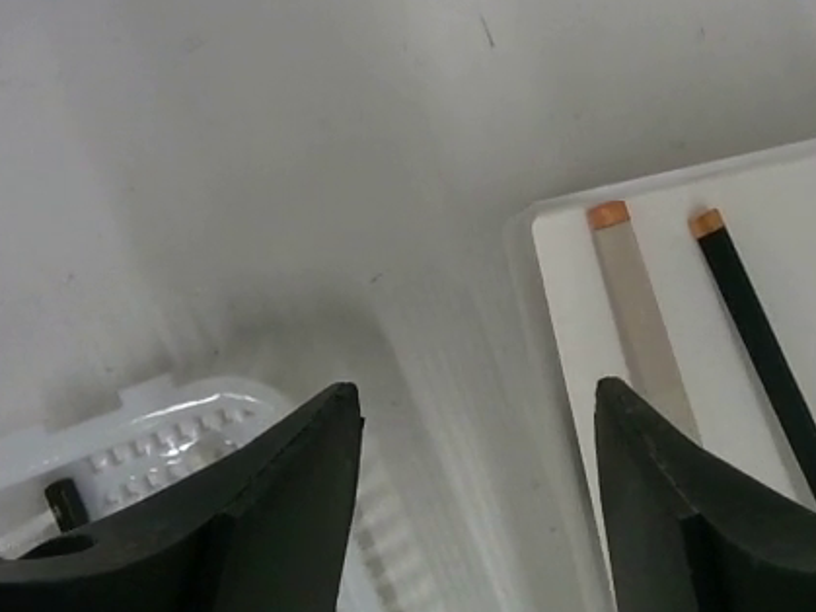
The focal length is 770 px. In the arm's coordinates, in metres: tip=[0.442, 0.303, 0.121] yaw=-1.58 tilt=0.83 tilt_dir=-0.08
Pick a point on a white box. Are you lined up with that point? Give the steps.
White box: at (696, 182)
Going straight down, the gripper lands at: (469, 350)
Gap right in the picture ≈ 0.071 m
Gap up in the picture ≈ 0.051 m
Picture right, in the arm's axes = (cos(yaw), sin(yaw)) = (cos(-1.58), sin(-1.58)) = (-0.009, -1.000)
Picture up, in the arm's axes = (-sin(yaw), cos(yaw)) = (1.000, -0.009)
Move = gap right * picture right + gap up * picture up = 0.071 * (-0.009, -1.000) + 0.051 * (1.000, -0.009) = (0.050, -0.071) m
Target = tip + move = (0.442, 0.303) + (0.050, -0.071) = (0.492, 0.232) m
Distance to move = sqrt(0.050^2 + (-0.071)^2) = 0.087 m
Lined up (within 0.02 m)? 0.087 >= 0.02, so no
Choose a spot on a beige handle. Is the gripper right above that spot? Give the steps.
Beige handle: at (639, 314)
Going straight down, the gripper lands at: (469, 350)
Gap right in the picture ≈ 0.051 m
Gap up in the picture ≈ 0.010 m
Picture right, in the arm's axes = (cos(yaw), sin(yaw)) = (cos(-1.58), sin(-1.58)) = (-0.009, -1.000)
Picture up, in the arm's axes = (-sin(yaw), cos(yaw)) = (1.000, -0.009)
Move = gap right * picture right + gap up * picture up = 0.051 * (-0.009, -1.000) + 0.010 * (1.000, -0.009) = (0.010, -0.051) m
Target = tip + move = (0.442, 0.303) + (0.010, -0.051) = (0.452, 0.252) m
Distance to move = sqrt(0.010^2 + (-0.051)^2) = 0.052 m
Lined up (within 0.02 m)? 0.052 >= 0.02, so no
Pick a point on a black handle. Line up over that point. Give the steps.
Black handle: at (766, 355)
Going straight down, the gripper lands at: (469, 350)
Gap right in the picture ≈ 0.089 m
Gap up in the picture ≈ -0.002 m
Picture right, in the arm's axes = (cos(yaw), sin(yaw)) = (cos(-1.58), sin(-1.58)) = (-0.009, -1.000)
Picture up, in the arm's axes = (-sin(yaw), cos(yaw)) = (1.000, -0.009)
Move = gap right * picture right + gap up * picture up = 0.089 * (-0.009, -1.000) + (-0.002) * (1.000, -0.009) = (-0.003, -0.089) m
Target = tip + move = (0.442, 0.303) + (-0.003, -0.089) = (0.439, 0.214) m
Distance to move = sqrt((-0.003)^2 + (-0.089)^2) = 0.089 m
Already lined up (within 0.02 m)? 0.089 >= 0.02, so no
